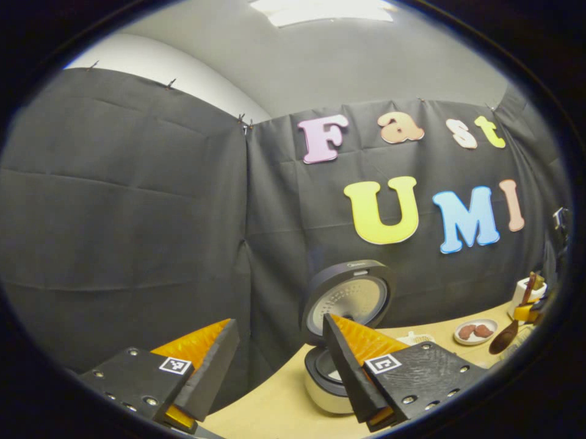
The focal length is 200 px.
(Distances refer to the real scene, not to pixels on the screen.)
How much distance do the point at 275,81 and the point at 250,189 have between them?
8.366 feet

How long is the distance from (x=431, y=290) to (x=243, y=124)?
5.409ft

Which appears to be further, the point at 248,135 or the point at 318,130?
the point at 248,135

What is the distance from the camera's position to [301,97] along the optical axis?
253.0cm

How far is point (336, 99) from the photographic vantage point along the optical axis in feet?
7.73

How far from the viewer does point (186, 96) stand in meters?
0.82

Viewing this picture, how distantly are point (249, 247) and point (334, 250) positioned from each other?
0.46m

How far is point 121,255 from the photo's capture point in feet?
1.49

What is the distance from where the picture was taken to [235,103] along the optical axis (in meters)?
2.45

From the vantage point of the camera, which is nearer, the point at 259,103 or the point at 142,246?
the point at 142,246

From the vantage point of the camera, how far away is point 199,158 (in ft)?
2.83

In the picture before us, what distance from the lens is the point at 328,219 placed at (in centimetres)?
90.9

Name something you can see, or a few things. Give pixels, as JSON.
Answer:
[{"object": "rice cooker", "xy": [323, 381]}, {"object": "wooden spoon", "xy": [501, 338]}]

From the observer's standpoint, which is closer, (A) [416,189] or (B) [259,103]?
(A) [416,189]

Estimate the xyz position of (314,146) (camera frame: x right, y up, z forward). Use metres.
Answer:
(0.128, 0.474, 1.033)

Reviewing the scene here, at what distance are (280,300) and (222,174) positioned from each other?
82.7cm

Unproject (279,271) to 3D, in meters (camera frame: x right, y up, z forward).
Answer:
(-0.064, -0.300, 0.951)

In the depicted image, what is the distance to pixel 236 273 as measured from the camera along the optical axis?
0.90 m
